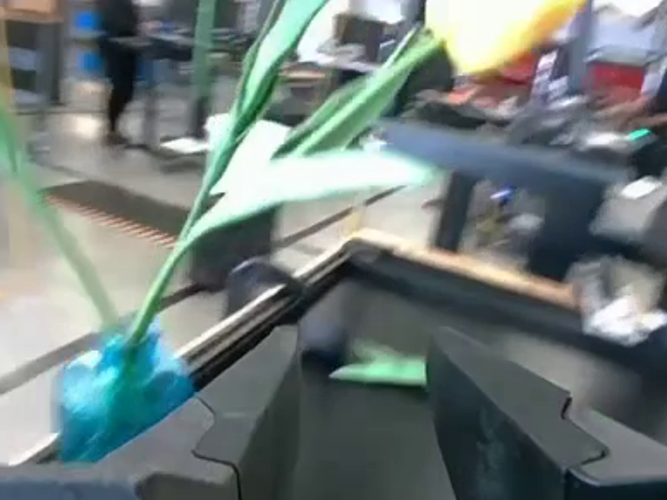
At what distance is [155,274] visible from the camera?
101.97 inches

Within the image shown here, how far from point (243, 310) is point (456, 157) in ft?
1.889

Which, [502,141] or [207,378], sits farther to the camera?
[502,141]

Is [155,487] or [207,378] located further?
[207,378]

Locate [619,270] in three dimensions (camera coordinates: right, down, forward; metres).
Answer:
(0.418, 0.030, 0.825)

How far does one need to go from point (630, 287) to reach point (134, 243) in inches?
101.32

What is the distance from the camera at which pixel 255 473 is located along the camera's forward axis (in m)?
0.063

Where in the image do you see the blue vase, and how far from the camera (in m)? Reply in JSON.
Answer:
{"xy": [119, 389], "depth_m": 0.251}

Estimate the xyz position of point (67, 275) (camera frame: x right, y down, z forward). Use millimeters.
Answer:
(-1179, 115, 2422)

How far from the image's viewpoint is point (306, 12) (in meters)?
0.248

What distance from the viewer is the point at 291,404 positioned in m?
0.087

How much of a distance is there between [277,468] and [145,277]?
2605mm

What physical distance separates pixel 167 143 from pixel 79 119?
1.251 metres

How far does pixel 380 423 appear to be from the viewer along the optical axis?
1.335ft

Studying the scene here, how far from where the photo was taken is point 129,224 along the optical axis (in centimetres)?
312.4

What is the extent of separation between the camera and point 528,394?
76 mm

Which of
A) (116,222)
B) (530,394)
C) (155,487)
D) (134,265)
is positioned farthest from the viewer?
(116,222)

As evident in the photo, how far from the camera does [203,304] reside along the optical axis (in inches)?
92.88
